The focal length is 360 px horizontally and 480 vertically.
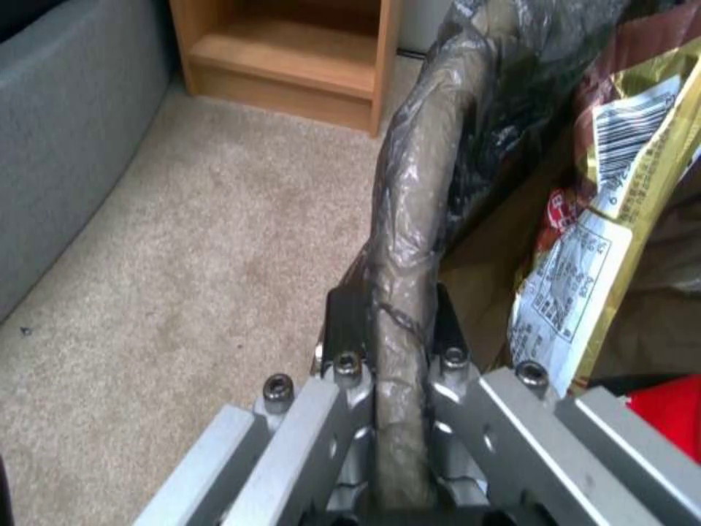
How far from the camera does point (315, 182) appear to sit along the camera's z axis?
0.62 m

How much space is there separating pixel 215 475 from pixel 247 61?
0.74 metres

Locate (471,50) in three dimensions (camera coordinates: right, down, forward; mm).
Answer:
(40, -54, 119)

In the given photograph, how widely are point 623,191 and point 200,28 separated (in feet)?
2.69

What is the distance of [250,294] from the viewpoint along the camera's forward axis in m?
0.48

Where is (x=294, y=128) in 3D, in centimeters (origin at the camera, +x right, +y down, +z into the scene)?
(-11.2, -20.3, 70.7)

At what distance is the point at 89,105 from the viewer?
510 millimetres

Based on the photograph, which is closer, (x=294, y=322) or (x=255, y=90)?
(x=294, y=322)

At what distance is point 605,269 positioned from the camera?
0.423 feet

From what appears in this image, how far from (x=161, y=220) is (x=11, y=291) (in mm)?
187

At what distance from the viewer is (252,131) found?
691 mm

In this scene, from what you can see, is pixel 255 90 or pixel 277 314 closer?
pixel 277 314

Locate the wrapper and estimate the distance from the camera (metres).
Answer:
(585,271), 0.135 metres

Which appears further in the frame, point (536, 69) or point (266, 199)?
point (266, 199)

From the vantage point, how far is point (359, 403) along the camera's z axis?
9.7 centimetres

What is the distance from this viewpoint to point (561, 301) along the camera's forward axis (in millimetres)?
144

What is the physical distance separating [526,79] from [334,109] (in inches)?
24.65

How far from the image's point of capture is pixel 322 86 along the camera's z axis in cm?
69.7
